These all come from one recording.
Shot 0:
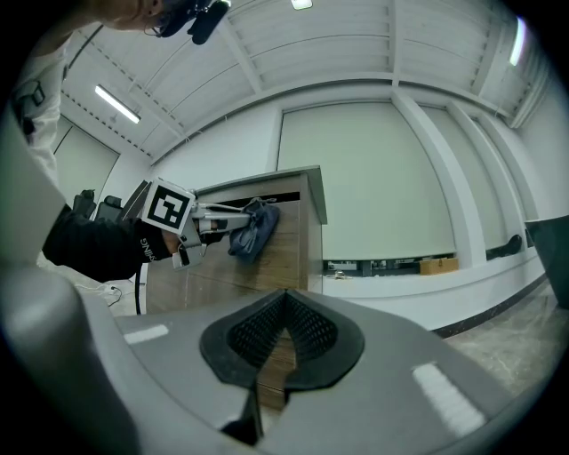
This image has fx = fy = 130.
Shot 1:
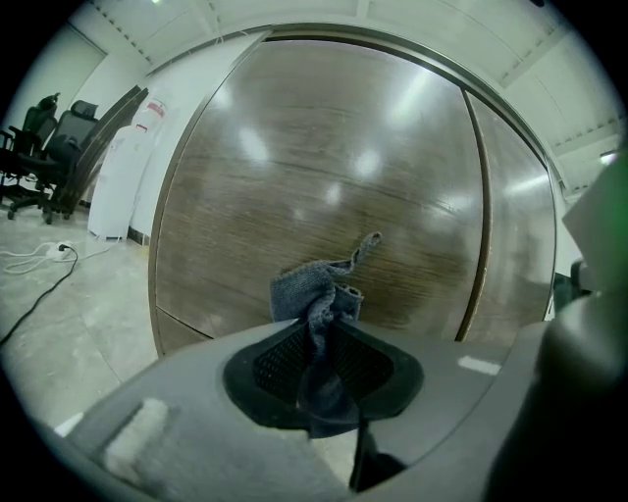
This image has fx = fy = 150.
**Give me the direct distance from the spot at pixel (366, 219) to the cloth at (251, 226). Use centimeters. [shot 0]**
91.8 cm.

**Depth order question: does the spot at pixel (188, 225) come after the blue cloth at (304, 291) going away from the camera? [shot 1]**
Yes.

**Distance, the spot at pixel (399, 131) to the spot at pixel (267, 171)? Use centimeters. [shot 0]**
147.5 cm.

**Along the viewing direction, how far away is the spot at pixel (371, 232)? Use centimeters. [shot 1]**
11.9 cm.

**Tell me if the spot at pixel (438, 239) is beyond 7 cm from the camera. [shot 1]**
Yes.

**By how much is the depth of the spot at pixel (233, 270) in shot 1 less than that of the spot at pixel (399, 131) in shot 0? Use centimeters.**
88.3 cm.

